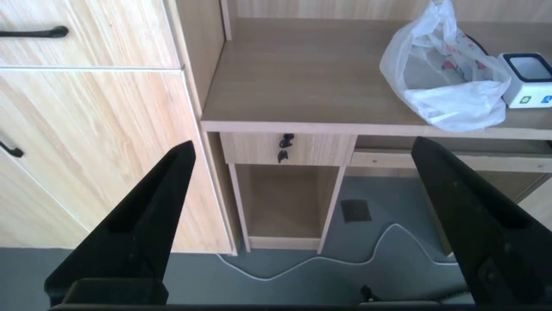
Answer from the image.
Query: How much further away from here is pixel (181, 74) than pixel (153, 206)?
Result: 14.9 inches.
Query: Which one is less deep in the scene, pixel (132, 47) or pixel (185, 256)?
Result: Pixel (132, 47).
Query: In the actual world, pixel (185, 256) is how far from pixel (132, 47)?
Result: 32.5 inches.
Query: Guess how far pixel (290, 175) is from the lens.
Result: 45.3 inches.
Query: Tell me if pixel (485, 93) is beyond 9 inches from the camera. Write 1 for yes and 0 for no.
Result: 1
